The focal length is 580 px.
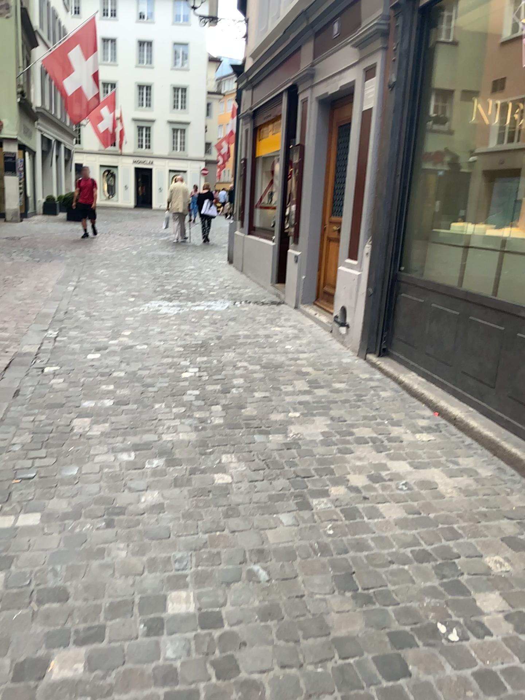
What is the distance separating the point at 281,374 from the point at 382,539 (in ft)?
7.00

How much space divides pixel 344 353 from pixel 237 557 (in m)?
2.97

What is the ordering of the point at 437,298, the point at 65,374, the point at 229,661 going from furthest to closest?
the point at 65,374
the point at 437,298
the point at 229,661

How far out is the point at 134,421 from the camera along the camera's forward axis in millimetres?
3541

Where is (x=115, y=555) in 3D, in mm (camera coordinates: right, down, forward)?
(-557, 809, 2213)

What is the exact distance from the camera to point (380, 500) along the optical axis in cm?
268

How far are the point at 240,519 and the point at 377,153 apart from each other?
314cm

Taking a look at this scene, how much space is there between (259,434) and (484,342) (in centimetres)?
144

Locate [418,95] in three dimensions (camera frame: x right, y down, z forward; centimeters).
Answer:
(120, -189, 447)

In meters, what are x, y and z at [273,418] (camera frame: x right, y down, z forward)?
(0.08, 0.48, 3.64)

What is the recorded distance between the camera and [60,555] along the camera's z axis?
220 cm

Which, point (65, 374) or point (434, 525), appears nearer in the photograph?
point (434, 525)

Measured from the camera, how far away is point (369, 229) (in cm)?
464

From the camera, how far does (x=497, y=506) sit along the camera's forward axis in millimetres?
2635

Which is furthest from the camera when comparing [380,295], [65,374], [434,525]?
[380,295]

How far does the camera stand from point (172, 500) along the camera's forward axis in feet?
8.57

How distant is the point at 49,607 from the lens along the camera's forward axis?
1.94m

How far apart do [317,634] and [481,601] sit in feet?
2.03

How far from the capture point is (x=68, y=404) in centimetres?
380

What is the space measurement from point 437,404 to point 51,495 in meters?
2.41

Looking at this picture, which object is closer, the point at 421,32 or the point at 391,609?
the point at 391,609

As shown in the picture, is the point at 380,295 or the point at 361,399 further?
the point at 380,295

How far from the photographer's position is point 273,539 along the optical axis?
92.0 inches
